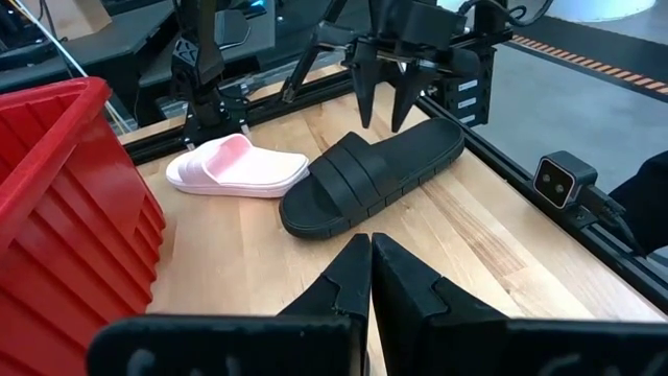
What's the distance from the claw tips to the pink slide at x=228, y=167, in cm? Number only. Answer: 44.7
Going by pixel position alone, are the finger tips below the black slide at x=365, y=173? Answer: yes
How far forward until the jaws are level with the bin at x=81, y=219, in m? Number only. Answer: 0.179
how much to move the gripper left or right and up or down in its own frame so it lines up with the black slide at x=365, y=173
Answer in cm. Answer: 2.2 right, 5.8 down
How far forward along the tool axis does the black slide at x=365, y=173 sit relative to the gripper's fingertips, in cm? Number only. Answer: 27.5
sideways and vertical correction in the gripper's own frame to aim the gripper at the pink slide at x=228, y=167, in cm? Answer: 17.9 left, 8.6 down
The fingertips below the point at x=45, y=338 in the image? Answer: no
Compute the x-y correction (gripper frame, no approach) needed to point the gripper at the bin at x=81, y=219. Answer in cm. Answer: 24.2 left, 7.2 down
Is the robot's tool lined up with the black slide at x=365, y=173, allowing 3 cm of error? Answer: no
